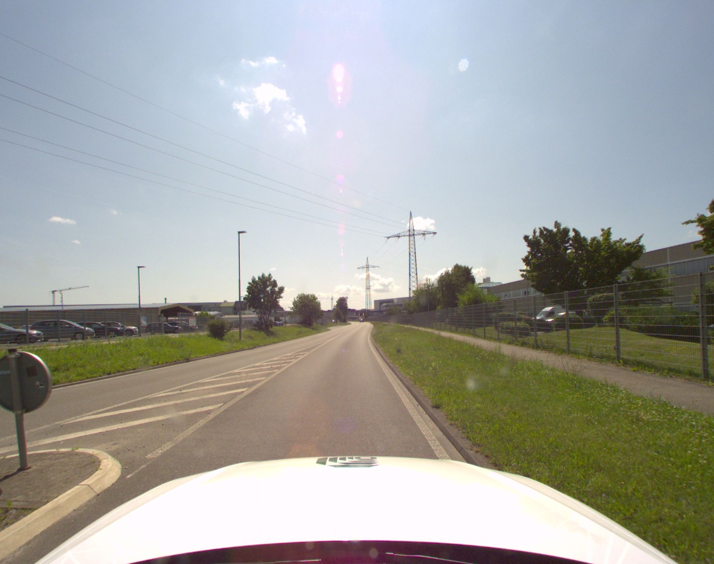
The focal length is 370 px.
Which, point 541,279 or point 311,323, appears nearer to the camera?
point 541,279

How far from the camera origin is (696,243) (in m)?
20.9

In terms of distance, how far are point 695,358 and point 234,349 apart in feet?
60.3

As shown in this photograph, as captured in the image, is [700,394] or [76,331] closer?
[700,394]

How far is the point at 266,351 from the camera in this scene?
2013cm

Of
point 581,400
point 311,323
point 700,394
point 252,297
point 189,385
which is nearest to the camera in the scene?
point 581,400

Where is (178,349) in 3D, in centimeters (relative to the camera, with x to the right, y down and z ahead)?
(-837, 312, 1669)

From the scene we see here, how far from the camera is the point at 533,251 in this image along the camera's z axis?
3023cm

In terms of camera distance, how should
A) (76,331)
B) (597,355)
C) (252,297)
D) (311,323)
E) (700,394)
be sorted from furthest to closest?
(311,323)
(252,297)
(76,331)
(597,355)
(700,394)

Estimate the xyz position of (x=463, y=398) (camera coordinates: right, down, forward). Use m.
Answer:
(1.75, 1.92, 6.08)

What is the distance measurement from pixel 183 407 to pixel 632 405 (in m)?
7.01

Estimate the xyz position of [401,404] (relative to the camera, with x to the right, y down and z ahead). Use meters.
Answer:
(0.78, 2.16, 6.49)

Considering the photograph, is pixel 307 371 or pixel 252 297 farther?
pixel 252 297

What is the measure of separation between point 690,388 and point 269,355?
1431 centimetres

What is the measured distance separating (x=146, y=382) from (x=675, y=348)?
14150 mm

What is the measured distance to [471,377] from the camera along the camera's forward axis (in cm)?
807

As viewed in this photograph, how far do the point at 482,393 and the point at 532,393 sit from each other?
0.83m

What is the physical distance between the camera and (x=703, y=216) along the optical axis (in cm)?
1920

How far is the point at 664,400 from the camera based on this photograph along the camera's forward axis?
5.93 metres

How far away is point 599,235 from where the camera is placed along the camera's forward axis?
27.0 meters

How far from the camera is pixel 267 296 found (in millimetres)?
41466

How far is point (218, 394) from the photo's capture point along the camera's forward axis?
299 inches

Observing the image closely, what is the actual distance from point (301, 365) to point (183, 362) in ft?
17.6
